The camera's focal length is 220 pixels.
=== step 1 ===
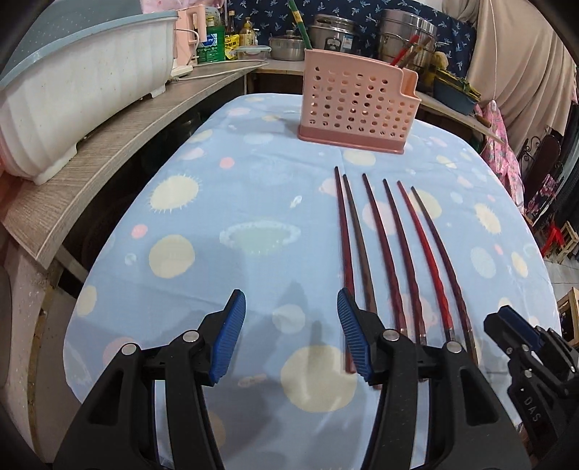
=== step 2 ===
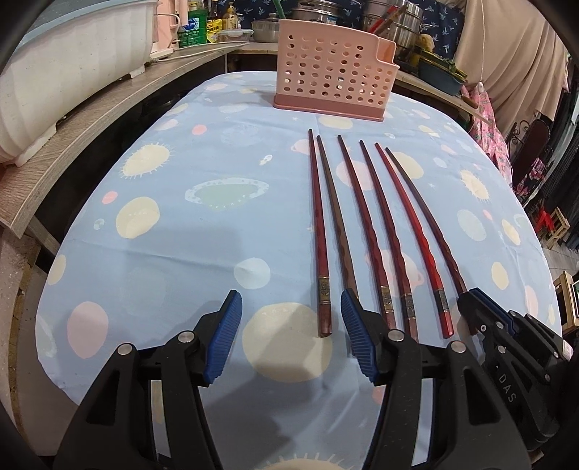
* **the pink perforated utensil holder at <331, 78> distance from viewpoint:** 258 mm
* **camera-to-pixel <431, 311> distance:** 137 mm
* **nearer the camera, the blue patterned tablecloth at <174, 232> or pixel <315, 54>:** The blue patterned tablecloth at <174, 232>
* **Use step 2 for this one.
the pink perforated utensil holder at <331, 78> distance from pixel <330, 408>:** 364 mm
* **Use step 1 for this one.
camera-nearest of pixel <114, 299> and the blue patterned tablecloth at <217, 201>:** Pixel <114, 299>
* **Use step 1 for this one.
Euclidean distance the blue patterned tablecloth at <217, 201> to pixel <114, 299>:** 147 mm
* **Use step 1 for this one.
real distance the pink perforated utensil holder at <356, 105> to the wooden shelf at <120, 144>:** 324 mm
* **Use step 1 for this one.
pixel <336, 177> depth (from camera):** 267 mm
